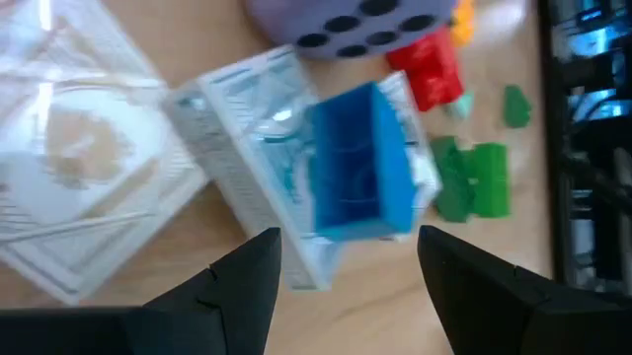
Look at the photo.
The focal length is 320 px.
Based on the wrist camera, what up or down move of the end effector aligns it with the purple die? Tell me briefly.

Estimate: 7.1 cm up.

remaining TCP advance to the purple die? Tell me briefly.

About 6.1 cm along the axis.

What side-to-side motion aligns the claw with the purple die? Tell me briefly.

That's 0.3 cm to the left.

